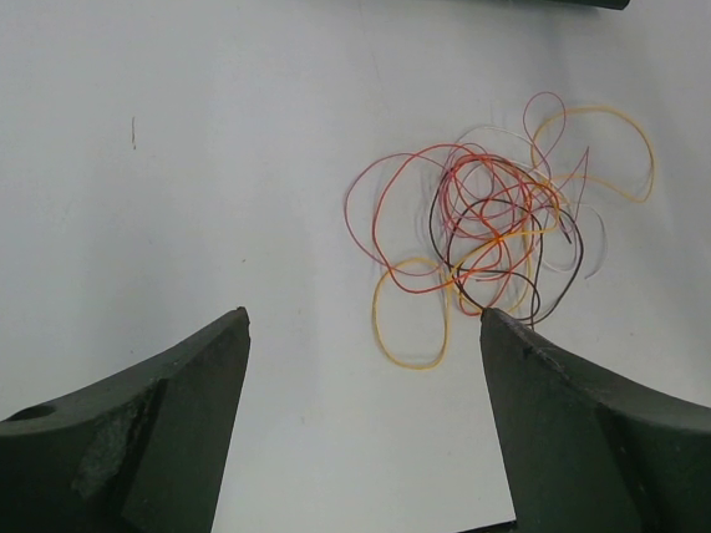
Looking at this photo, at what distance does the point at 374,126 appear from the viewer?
415 mm

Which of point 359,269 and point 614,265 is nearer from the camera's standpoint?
point 359,269

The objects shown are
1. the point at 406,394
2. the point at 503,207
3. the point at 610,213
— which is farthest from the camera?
the point at 610,213

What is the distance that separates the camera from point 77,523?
0.066 metres

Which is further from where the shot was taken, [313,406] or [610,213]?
[610,213]

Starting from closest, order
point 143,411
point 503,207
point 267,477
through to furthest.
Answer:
point 143,411 → point 267,477 → point 503,207

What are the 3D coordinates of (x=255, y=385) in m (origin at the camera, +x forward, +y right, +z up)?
(0.352, -0.072, -0.086)

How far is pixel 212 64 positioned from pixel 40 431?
15.03 inches

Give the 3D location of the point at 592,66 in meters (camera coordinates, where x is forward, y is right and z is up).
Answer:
(0.495, 0.247, 0.209)

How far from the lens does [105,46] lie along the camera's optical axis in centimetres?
36.7

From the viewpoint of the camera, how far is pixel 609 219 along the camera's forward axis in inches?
18.29

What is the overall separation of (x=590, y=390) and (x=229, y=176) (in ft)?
1.098

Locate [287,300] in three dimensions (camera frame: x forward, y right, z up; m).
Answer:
(0.369, -0.052, -0.026)

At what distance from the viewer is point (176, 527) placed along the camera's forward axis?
95mm

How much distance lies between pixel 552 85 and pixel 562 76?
0.058 feet

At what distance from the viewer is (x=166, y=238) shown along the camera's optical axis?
35.4 cm

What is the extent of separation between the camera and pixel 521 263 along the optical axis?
0.429 meters

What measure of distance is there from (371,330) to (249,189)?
0.145 metres

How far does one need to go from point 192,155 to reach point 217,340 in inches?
11.22

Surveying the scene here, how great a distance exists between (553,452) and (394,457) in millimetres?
299

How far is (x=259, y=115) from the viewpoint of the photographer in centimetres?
39.0

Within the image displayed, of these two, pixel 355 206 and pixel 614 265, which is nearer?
pixel 355 206

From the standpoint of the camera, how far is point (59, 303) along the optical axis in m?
0.329
